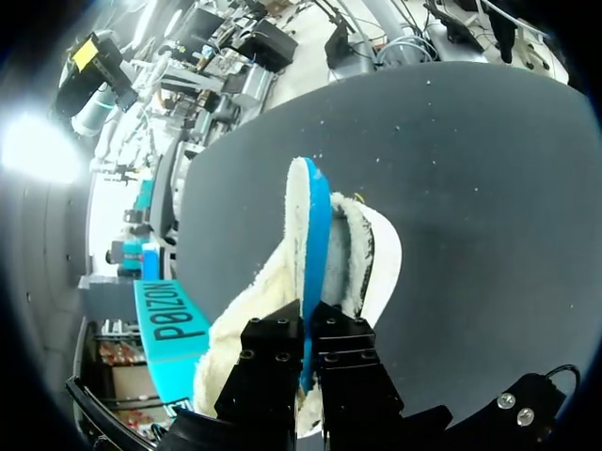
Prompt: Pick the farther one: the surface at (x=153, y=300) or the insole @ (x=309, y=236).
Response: The surface at (x=153, y=300)

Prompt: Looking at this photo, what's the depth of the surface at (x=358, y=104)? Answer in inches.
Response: About 6.7 inches

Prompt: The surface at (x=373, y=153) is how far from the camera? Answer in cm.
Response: About 15.8 centimetres

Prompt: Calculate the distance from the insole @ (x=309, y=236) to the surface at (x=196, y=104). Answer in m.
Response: About 3.656 metres

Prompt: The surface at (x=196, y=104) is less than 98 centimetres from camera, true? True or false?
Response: False

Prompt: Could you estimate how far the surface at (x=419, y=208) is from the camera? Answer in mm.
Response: About 132 millimetres

